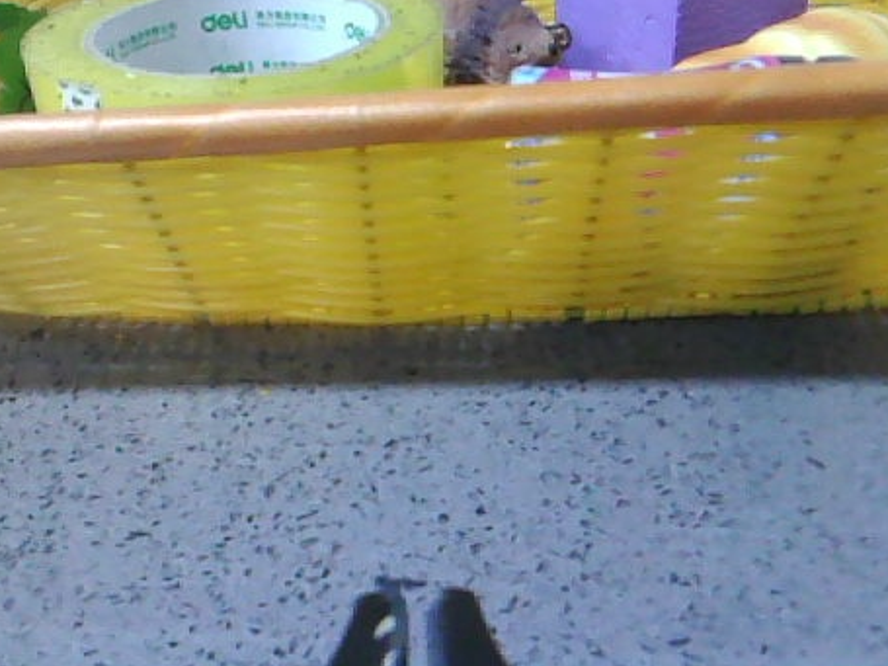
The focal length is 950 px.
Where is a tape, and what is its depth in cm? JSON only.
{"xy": [229, 34], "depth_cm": 29.7}
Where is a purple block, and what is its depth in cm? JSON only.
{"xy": [641, 10], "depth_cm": 31.3}
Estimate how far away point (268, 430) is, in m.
0.21
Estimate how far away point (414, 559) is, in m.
0.18
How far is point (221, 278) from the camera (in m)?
0.22
